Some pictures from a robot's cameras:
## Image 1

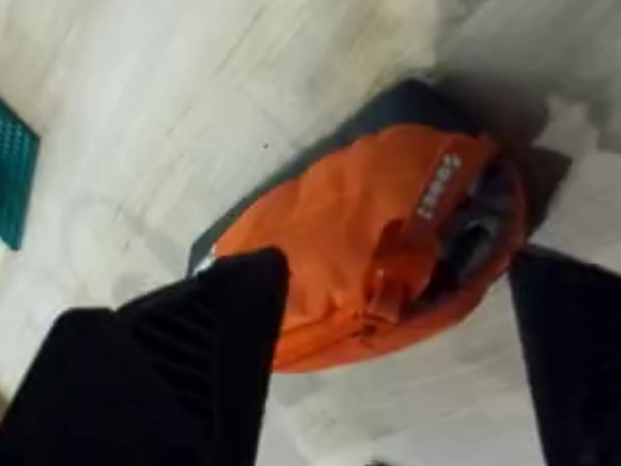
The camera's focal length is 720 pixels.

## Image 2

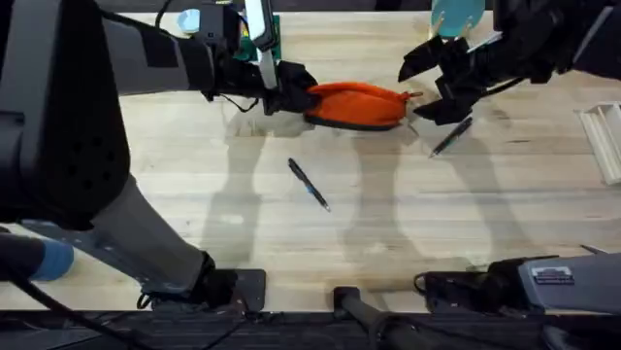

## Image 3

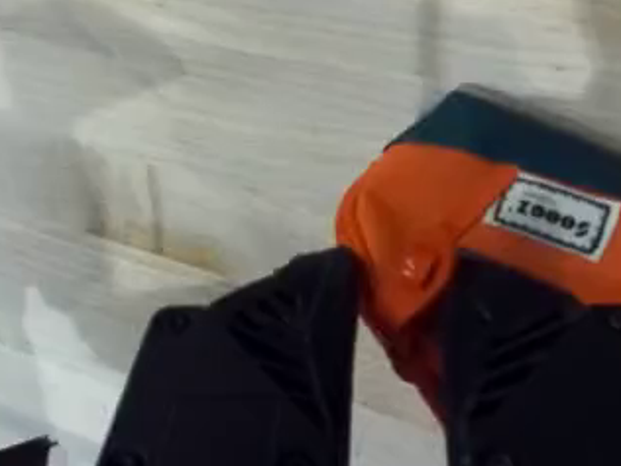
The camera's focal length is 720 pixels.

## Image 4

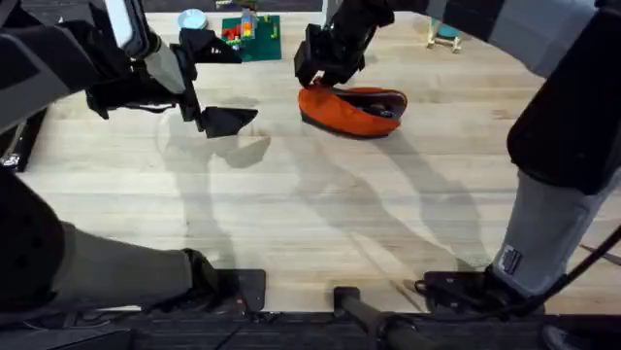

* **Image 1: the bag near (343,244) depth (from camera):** 22.5 centimetres.
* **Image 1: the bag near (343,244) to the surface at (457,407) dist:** 17.7 centimetres.
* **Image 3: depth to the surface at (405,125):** 26.8 centimetres.
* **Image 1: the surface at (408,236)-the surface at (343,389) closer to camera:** The surface at (408,236).
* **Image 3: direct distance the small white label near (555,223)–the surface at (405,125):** 7.8 centimetres.
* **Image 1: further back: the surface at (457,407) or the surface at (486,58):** The surface at (457,407).
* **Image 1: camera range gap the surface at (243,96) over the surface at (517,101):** 9.0 centimetres.
